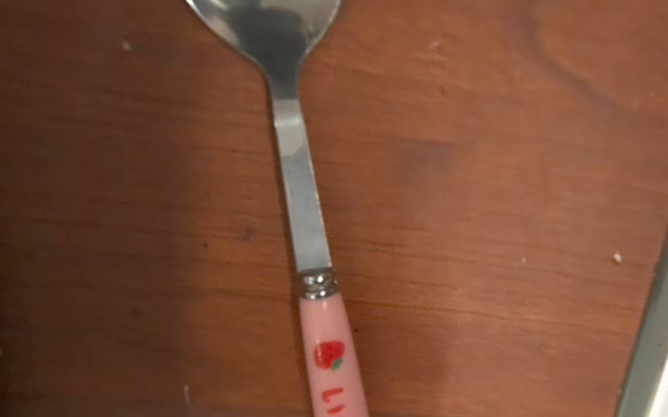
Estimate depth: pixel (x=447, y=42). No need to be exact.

11 centimetres

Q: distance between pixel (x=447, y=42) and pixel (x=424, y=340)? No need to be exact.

7 centimetres

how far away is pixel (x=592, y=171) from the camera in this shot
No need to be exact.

11 centimetres

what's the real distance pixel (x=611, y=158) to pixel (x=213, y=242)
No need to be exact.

10 centimetres

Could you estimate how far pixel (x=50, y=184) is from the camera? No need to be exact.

12 centimetres

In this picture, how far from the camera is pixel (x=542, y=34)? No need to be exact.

11 centimetres

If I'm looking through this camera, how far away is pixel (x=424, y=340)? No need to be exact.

12 centimetres

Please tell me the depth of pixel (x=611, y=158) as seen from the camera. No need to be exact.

11 centimetres

